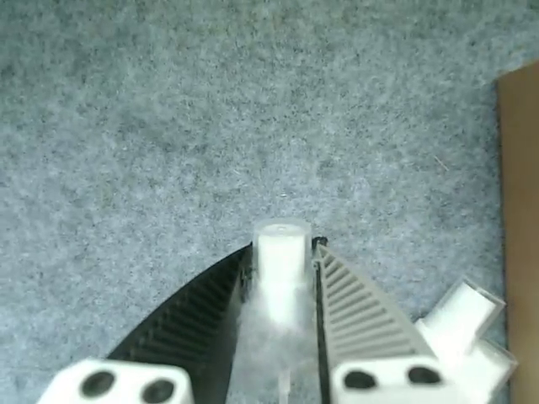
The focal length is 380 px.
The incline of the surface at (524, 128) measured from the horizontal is 87 degrees.
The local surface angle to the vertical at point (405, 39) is 90 degrees.
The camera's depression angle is 78 degrees.
